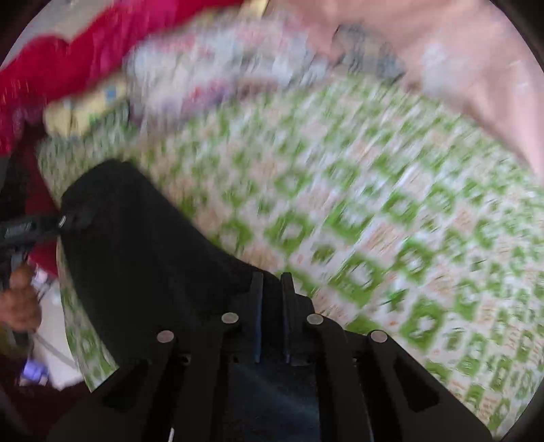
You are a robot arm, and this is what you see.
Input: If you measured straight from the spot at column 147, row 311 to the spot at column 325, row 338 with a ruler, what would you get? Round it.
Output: 15cm
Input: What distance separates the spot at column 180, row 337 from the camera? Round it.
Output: 7cm
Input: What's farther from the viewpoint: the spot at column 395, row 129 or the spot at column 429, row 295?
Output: The spot at column 395, row 129
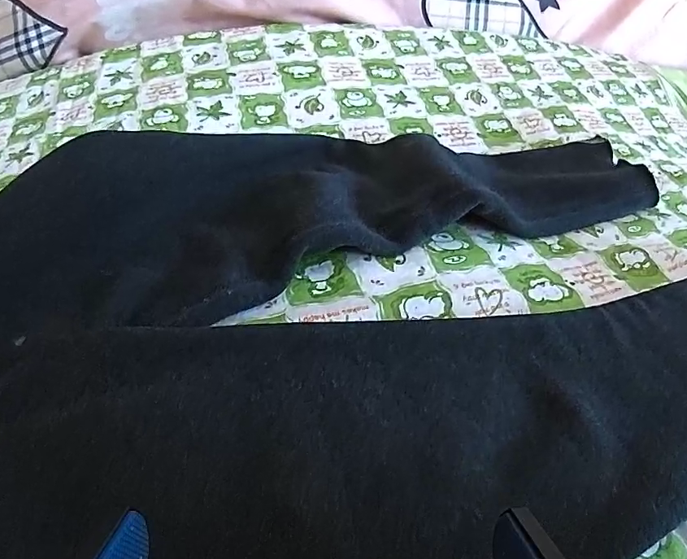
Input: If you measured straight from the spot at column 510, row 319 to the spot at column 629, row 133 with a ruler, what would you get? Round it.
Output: 35cm
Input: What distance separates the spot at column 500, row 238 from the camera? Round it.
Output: 31cm
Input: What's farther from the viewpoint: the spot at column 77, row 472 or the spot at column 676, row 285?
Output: The spot at column 676, row 285
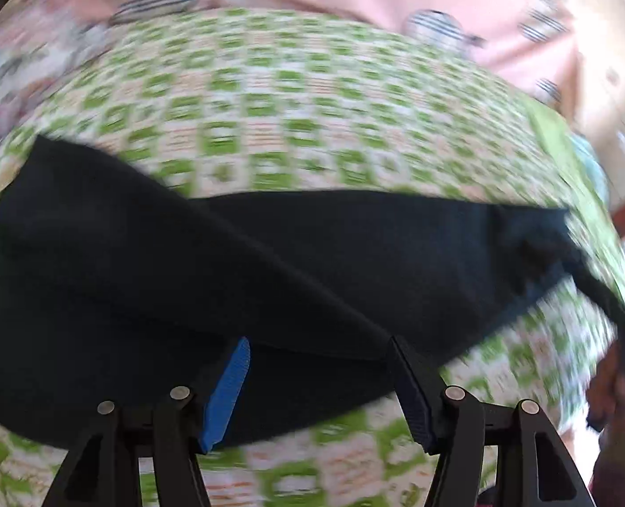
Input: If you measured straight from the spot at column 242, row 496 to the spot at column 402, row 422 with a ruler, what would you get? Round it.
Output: 13cm
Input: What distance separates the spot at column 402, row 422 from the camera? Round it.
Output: 17cm
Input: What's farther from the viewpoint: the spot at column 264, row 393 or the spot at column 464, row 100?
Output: The spot at column 464, row 100
